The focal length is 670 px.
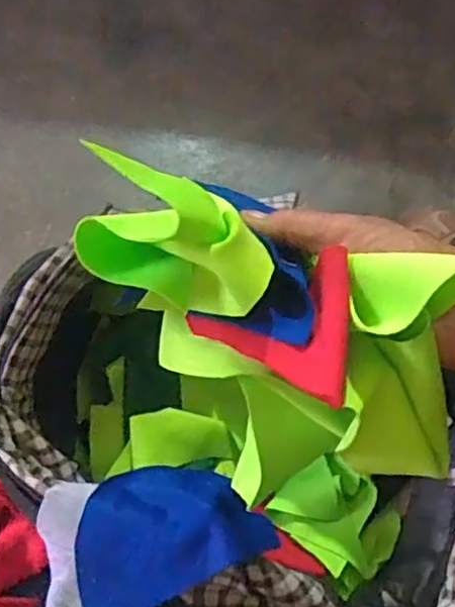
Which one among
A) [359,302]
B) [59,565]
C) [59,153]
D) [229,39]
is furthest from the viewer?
[229,39]

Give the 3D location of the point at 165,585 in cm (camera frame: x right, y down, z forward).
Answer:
(-4.3, 19.6, 46.4)

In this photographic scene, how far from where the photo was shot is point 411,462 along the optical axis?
323mm

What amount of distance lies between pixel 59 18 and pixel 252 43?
0.910ft

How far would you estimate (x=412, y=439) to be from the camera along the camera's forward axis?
0.319 m

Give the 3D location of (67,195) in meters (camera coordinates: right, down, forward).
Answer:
(-0.201, -0.136, 0.823)

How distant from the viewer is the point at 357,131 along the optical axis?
2.807 ft

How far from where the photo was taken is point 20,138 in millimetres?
828

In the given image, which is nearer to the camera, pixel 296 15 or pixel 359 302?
pixel 359 302

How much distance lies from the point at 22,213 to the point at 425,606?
1.977 feet

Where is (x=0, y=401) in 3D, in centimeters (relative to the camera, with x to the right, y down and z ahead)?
(-18.3, 7.9, 52.8)

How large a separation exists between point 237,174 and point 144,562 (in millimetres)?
497

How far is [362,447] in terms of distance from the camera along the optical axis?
317mm

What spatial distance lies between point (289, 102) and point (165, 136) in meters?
0.173

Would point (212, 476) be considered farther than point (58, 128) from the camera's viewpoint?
No

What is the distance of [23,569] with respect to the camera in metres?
0.572

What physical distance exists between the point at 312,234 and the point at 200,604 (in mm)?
311

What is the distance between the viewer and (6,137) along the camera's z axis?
0.831 metres

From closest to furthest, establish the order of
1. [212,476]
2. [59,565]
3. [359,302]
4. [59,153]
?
[359,302] → [59,565] → [212,476] → [59,153]

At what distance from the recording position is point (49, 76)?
2.749 ft

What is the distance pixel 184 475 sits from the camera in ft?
1.742

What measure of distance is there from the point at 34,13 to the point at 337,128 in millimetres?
463

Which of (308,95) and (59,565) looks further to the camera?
(308,95)
